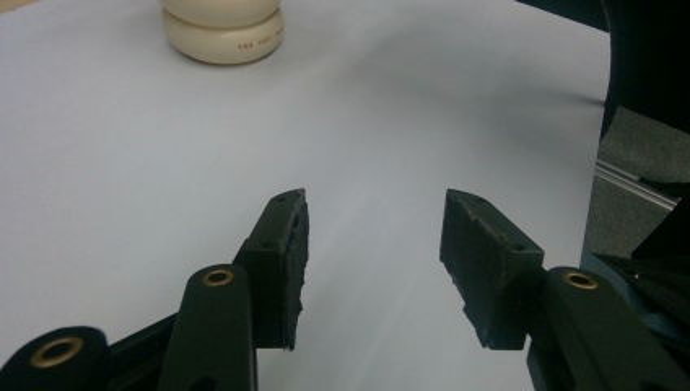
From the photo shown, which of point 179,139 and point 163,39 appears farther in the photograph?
point 163,39

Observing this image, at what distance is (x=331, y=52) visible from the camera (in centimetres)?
33.4

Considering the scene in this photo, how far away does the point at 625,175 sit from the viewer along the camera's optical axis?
1188mm

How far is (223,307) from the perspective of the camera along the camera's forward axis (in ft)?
0.202

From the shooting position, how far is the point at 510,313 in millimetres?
75

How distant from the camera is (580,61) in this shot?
15.03 inches

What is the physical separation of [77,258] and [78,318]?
0.114ft

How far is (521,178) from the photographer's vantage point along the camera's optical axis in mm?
268

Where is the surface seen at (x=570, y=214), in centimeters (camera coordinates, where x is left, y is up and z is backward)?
(-16.2, -1.3, -25.3)

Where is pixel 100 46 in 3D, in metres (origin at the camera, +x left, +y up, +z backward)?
(0.209, 0.127, -0.299)

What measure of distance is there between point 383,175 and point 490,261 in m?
0.177

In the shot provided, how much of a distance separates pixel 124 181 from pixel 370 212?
6.21 inches

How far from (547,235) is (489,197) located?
0.045m

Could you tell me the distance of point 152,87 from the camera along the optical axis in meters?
0.277

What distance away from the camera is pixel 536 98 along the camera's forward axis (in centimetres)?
33.2

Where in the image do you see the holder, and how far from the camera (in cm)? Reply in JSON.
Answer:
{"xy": [223, 31], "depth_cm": 27.8}

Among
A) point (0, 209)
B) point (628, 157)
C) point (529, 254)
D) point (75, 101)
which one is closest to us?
point (529, 254)

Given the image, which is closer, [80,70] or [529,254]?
[529,254]
